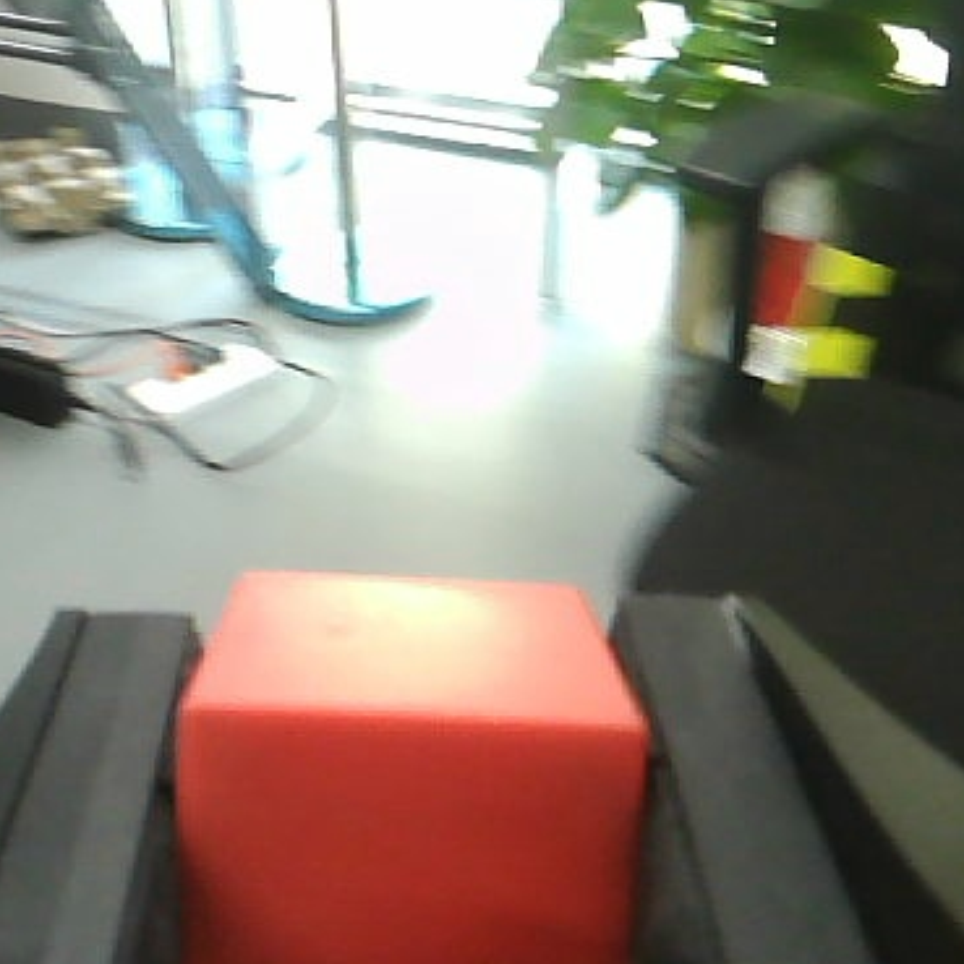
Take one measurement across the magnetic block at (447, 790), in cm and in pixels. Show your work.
True size ~ 3.1 cm
Edge pixels: (178, 790), (641, 790)
Size in pixels = 641 - 178 = 463 px
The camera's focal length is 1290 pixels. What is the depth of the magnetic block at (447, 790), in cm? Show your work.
Distance = focal length * true size / size in pixels = 1290 * 3.1 / 463 = 8.6 cm
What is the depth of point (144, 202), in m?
2.431
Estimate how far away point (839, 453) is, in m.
1.201
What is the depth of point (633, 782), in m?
0.088
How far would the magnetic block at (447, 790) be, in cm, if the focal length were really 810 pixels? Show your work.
Distance = focal length * true size / size in pixels = 810 * 3.1 / 463 = 5.4 cm
